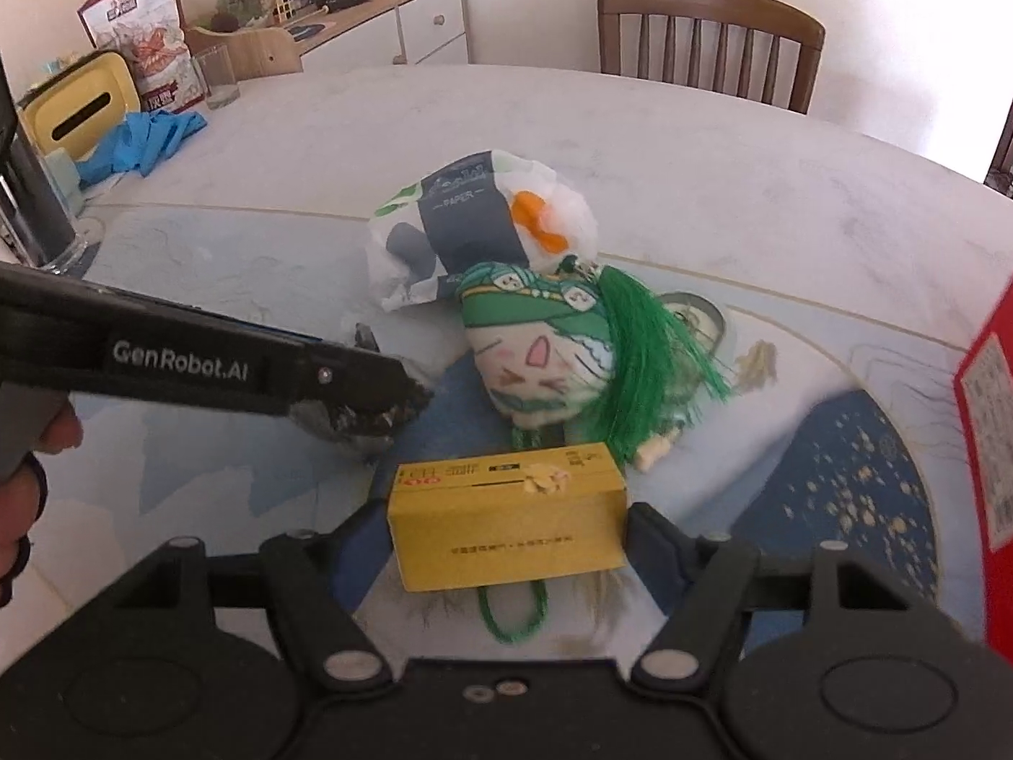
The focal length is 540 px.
Operator: How long would a straight line from the blue cloth at pixel (143,139) to the yellow box at pixel (507,511) be? Measure in cm. Answer in a sentence.
Robot: The distance from the blue cloth to the yellow box is 62.6 centimeters.
Operator: Check which of the yellow box and the blue cloth is farther from the camera. Answer in a sentence.
Robot: Measured from the camera, the farther of the yellow box and the blue cloth is the blue cloth.
Operator: I need the width of the yellow box. Measure in cm. Tell me briefly.
Robot: The width of the yellow box is 3.6 centimeters.
Operator: In the real world, how long is the yellow box? Measure in cm. Answer in a sentence.
Robot: The estimate for the length of the yellow box is 6.0 centimeters.
